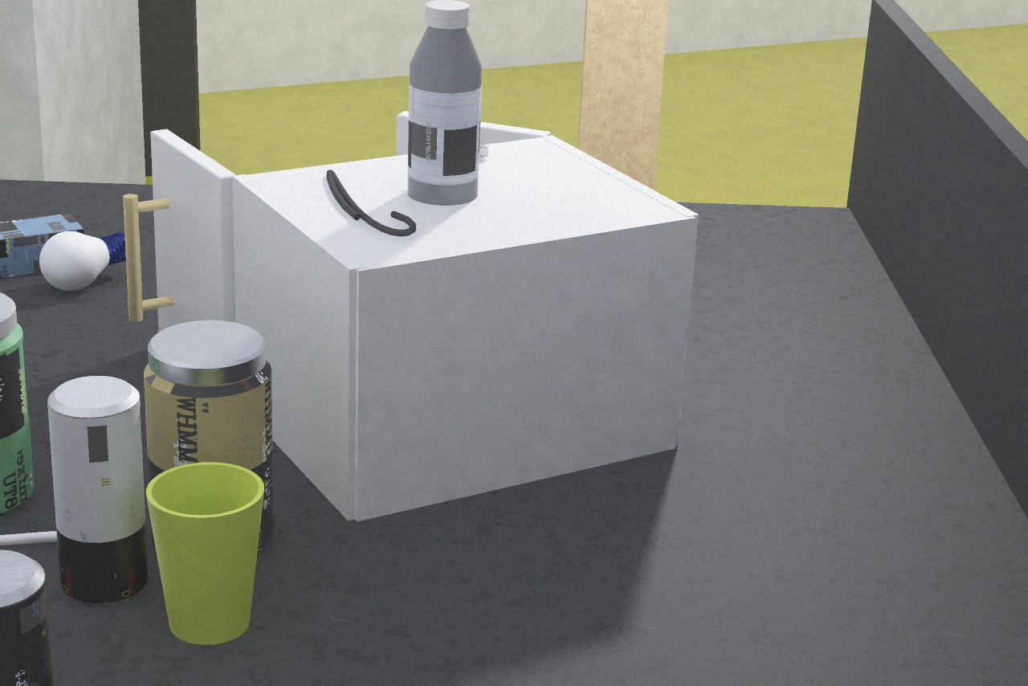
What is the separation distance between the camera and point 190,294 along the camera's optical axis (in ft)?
4.501

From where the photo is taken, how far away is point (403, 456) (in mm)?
1198

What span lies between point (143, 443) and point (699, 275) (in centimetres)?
57.7

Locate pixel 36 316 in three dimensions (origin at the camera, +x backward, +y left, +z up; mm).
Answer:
(-1493, 398, 22)

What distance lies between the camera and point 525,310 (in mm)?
1203

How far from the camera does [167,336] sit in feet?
3.667

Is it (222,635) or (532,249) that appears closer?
(222,635)

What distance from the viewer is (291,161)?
4017 millimetres

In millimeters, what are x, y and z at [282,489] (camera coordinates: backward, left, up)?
(-1235, 160, -101)

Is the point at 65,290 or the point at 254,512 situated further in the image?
the point at 65,290

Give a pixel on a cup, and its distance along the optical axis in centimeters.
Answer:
(206, 547), 102.1 centimeters

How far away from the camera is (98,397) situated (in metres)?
1.050

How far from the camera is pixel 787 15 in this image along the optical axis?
16.988ft

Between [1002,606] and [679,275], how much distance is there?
1.032 feet

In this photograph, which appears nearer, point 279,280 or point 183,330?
point 183,330

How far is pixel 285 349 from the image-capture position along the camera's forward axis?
1249 mm

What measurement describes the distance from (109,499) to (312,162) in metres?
3.004

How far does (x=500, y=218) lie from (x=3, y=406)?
35.2cm

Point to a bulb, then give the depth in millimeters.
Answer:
[79, 258], 1518 millimeters
